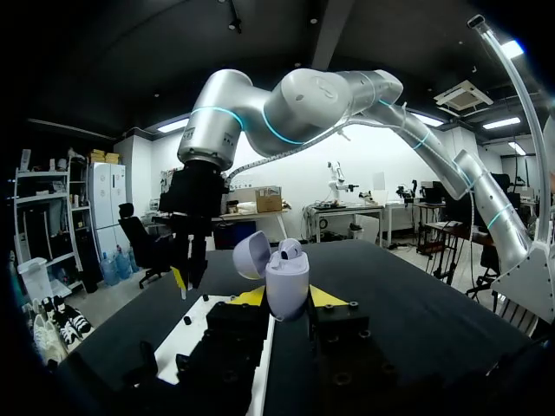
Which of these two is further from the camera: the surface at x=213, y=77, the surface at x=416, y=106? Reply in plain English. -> Looking at the surface at x=213, y=77 and the surface at x=416, y=106, the one further back is the surface at x=416, y=106.
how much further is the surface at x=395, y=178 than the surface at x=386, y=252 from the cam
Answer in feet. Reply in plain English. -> Depth-wise, the surface at x=395, y=178 exceeds the surface at x=386, y=252 by 8.5 ft.
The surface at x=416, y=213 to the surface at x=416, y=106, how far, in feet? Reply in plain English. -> The distance of the surface at x=416, y=213 from the surface at x=416, y=106 is about 7.4 ft.
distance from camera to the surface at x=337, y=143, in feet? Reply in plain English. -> The camera depth at the surface at x=337, y=143 is 10.1 ft.
